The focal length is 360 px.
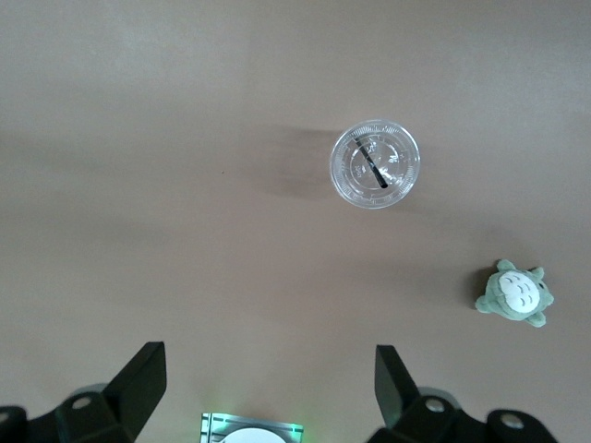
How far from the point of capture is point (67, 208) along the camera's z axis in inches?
22.12

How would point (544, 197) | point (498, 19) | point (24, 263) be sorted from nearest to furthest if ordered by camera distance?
1. point (498, 19)
2. point (544, 197)
3. point (24, 263)

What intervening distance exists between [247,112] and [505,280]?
0.458 m

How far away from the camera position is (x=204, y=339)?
62.8 cm

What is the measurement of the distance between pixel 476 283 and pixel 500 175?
0.589 feet

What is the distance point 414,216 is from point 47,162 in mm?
569

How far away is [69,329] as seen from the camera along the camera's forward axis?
628 mm

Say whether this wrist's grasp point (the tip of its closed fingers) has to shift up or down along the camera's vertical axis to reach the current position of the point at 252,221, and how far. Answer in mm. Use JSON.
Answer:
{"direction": "up", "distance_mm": 63}

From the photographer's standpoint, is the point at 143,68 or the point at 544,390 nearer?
the point at 143,68

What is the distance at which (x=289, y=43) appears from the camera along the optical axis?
48.7 centimetres

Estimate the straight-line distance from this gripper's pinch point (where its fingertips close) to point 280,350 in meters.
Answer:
0.497

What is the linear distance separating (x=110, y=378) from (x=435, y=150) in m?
0.692

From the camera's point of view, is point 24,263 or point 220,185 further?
point 24,263

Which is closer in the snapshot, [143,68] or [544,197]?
[143,68]

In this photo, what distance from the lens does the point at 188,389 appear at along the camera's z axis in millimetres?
662

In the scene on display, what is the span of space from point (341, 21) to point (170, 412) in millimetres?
731

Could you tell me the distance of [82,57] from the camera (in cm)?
49.7

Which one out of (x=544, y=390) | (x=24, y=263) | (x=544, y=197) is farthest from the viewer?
(x=544, y=390)

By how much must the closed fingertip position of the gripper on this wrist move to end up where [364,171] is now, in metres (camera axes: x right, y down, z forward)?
(0.086, -0.118, 0.239)

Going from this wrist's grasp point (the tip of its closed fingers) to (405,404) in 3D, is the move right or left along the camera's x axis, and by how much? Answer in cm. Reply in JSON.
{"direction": "right", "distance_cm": 4.5}

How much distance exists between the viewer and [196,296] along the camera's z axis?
603 millimetres

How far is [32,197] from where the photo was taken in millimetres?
558

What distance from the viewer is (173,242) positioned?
576mm

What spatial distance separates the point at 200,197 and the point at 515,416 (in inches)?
20.11

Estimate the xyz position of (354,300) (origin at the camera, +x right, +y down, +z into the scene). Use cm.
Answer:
(9.4, 13.0, 60.0)

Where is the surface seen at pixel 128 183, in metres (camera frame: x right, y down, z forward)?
(-0.260, -0.061, 0.548)

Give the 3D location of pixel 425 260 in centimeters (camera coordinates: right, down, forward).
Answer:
(20.6, 6.1, 57.6)
